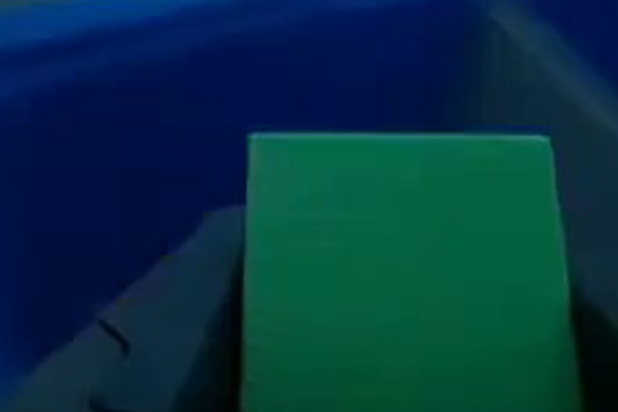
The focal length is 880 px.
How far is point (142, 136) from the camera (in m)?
0.282
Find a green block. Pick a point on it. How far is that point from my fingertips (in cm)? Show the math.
Where the fingertips would meet: at (381, 244), depth ≈ 10.9 cm
Green block: at (407, 326), depth ≈ 7.9 cm
Ahead = object depth − fingertip depth = 7.9 − 10.9 = -3.0 cm
Right of the fingertips ≈ -0.1 cm
Down from the fingertips ≈ 0.2 cm
Straight-line distance = √(ahead² + right² + down²) = √((-3.0)² + (-0.1)² + 0.2²) = 3.0 cm
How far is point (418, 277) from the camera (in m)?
0.080
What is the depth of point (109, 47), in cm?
25.6
